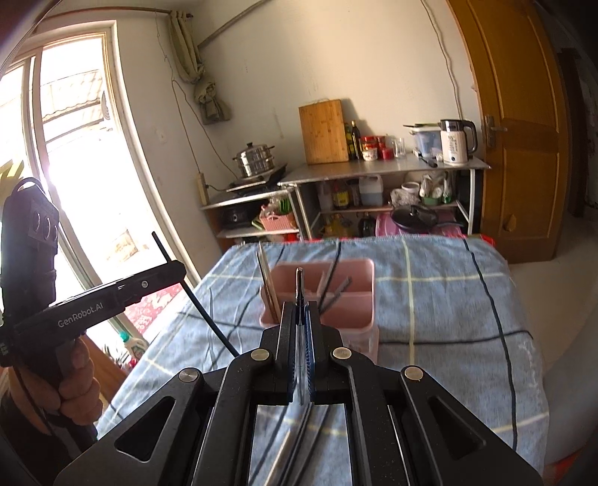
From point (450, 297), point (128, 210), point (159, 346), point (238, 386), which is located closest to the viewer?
point (238, 386)

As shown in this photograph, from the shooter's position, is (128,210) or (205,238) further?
(128,210)

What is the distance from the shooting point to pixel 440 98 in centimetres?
103.4

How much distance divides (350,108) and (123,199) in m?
2.994

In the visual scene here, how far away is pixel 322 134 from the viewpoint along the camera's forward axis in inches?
56.11

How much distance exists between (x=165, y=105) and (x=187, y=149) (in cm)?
37.9

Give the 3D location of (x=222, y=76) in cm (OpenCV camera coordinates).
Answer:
(-60.2, -140.3, 138.7)

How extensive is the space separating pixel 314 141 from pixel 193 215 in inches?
39.36

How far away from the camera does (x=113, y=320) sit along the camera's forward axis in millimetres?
993

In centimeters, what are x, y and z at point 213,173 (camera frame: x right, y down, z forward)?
(-65.0, -60.5, 163.5)

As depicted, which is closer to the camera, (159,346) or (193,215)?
(159,346)

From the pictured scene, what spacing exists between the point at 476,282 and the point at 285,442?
435mm

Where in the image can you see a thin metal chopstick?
(299, 286)

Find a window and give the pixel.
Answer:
(75, 150)

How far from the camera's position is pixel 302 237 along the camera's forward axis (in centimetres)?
145.7

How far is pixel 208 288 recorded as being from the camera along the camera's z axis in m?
0.589

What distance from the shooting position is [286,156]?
1655mm

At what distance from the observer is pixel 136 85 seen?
2.968 ft

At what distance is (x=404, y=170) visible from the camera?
102.1 centimetres

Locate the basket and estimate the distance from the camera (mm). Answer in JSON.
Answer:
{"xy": [359, 299], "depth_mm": 274}
